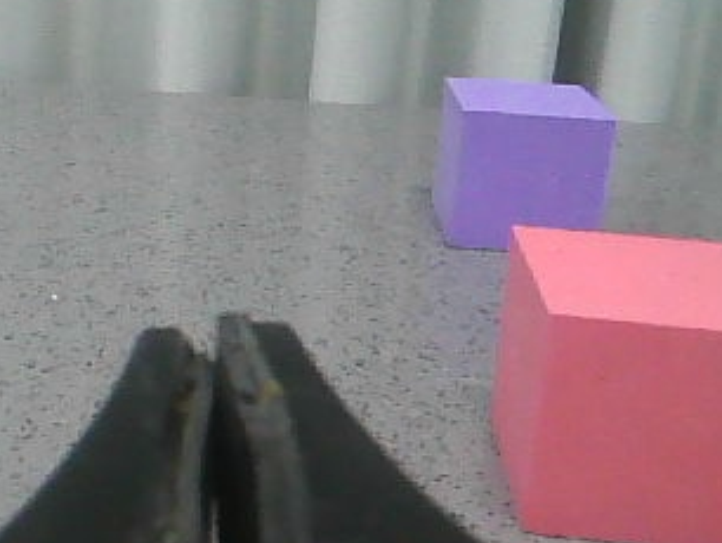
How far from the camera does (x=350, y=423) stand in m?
0.099

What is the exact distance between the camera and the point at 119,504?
3.28 inches

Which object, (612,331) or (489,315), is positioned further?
(489,315)

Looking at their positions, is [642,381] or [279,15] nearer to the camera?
[642,381]

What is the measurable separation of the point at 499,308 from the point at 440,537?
36.1 centimetres

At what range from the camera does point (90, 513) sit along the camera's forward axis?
0.269 ft

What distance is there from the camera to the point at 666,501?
12.10 inches

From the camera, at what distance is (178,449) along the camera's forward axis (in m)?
0.094

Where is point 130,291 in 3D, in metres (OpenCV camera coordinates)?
(-0.084, 0.008, 0.420)

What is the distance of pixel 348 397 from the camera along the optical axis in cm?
36.4

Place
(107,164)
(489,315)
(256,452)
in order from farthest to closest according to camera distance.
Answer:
(107,164) → (489,315) → (256,452)

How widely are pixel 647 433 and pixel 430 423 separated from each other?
73 millimetres

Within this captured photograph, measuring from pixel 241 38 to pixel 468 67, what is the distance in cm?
14.4

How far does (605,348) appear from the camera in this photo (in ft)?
0.958

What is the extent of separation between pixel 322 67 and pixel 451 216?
0.827 ft

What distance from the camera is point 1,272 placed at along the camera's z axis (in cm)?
42.3

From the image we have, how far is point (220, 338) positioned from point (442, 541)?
0.044 metres

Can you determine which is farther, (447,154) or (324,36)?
(324,36)

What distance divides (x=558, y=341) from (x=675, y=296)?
0.036 metres

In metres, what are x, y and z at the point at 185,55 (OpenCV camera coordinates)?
(-0.108, -0.133, 0.701)

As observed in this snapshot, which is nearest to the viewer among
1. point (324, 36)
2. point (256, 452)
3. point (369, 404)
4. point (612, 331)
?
point (256, 452)

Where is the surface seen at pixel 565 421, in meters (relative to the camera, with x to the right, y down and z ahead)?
(0.049, 0.036, 0.300)

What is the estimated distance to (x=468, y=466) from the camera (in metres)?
0.337
